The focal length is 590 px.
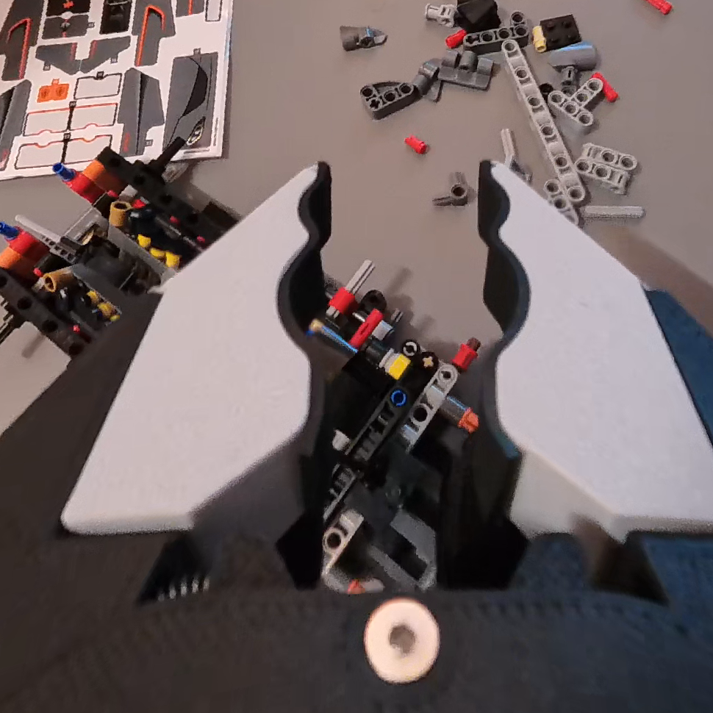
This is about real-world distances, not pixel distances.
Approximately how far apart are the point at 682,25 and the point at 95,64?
0.959 feet

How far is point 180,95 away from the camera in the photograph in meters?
0.279

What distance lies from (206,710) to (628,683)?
3.3 centimetres

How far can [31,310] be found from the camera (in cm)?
24.5

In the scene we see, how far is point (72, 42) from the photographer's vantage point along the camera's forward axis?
0.973ft

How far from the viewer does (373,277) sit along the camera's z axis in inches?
9.81

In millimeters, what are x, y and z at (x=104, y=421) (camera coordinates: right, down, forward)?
(-30, 6, 79)

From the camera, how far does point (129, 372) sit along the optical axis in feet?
0.276

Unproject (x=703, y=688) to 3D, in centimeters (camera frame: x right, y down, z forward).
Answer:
(2.8, 2.5, 5.1)

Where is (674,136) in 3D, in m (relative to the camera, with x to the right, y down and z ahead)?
(0.139, -0.097, 0.233)

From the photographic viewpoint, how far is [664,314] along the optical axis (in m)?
0.086

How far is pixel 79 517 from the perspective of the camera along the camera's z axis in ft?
0.230

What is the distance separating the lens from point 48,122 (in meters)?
0.290

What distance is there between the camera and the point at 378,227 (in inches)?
9.93
